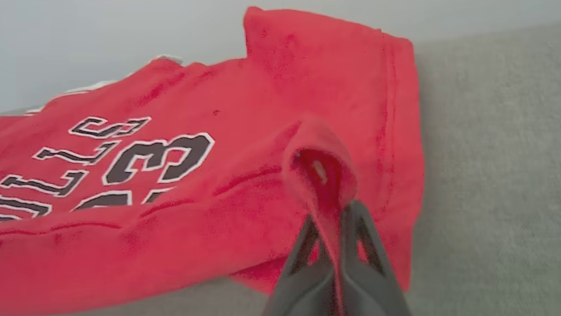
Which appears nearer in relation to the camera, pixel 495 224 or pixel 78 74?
pixel 495 224

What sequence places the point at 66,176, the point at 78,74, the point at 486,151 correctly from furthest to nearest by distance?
the point at 78,74
the point at 66,176
the point at 486,151

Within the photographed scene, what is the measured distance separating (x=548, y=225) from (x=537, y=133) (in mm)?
55

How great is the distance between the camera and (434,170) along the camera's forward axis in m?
0.21

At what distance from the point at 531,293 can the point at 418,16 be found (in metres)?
0.35

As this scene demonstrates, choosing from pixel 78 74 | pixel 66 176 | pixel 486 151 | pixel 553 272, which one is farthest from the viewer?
pixel 78 74

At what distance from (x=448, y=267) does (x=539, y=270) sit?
3.7 cm

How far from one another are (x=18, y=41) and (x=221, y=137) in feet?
1.67

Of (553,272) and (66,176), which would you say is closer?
(553,272)

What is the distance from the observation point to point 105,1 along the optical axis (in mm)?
527

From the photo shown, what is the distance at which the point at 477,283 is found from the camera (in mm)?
167

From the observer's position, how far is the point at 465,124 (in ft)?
0.72

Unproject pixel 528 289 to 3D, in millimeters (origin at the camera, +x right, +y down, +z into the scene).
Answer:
(102, 55, 157)

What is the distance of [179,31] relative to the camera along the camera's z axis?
0.54 meters

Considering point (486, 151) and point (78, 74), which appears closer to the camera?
point (486, 151)

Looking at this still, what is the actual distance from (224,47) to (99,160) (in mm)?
275

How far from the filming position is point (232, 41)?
0.53m

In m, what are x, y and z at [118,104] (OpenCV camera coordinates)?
(-0.141, -0.048, 0.379)

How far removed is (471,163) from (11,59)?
715 millimetres

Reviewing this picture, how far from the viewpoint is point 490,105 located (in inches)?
8.77

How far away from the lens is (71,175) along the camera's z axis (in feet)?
1.02

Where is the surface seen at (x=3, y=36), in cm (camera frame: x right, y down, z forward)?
(-40.0, -17.8, 63.0)

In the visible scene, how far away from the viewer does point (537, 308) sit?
152 millimetres
